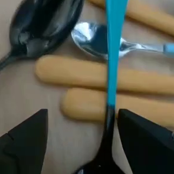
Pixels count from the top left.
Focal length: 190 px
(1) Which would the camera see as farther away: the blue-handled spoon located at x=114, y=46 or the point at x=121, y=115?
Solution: blue-handled spoon located at x=114, y=46
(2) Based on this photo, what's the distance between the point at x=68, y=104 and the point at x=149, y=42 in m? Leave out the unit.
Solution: 0.085
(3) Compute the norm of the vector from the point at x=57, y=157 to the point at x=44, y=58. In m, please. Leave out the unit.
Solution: 0.059
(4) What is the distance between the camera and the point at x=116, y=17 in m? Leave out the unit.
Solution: 0.129
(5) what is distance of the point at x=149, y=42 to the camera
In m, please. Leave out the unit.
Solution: 0.153
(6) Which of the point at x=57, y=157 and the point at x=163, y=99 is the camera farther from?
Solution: point at x=163, y=99
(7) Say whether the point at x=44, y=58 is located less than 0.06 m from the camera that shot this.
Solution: no
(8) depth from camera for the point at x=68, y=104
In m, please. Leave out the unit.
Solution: 0.112
